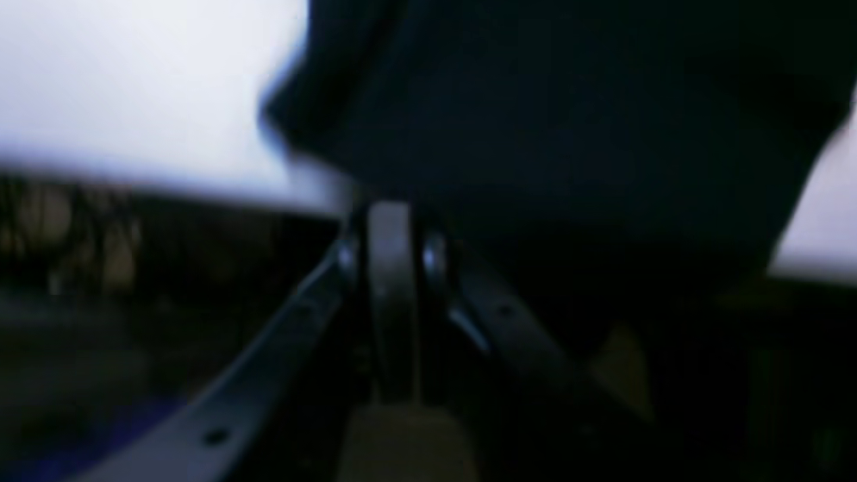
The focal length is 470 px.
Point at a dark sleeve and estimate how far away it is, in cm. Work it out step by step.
Pixel: (589, 94)
Opposite edges: (272, 130), (838, 130)
Span in the image = 838 - 272 = 566 px
True span ~ 22.1 cm
Depth = focal length * true span / span in the image = 470 * 22.1 / 566 = 18.4 cm
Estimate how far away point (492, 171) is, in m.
0.178
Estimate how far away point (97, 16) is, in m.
0.167
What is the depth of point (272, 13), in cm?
17.2
